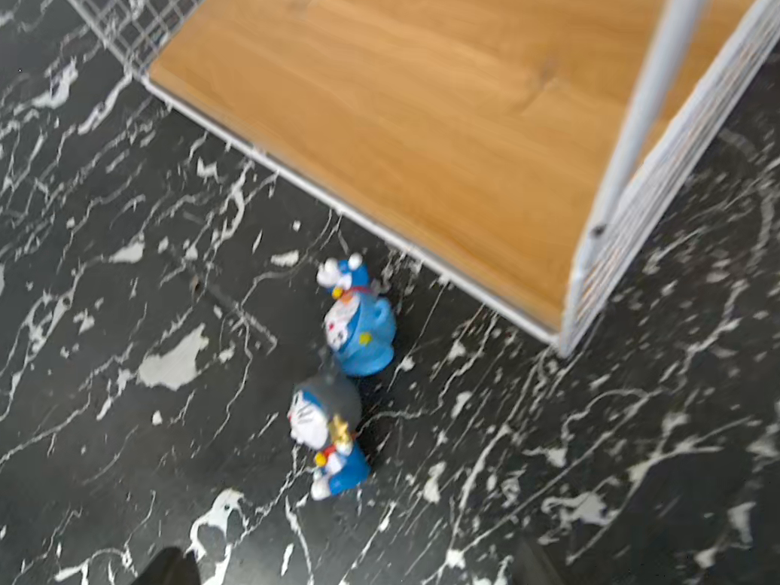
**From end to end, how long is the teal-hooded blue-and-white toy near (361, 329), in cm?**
about 4.8 cm

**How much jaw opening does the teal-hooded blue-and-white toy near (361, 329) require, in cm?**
about 2.7 cm

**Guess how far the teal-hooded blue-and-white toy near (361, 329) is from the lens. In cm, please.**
about 20.1 cm

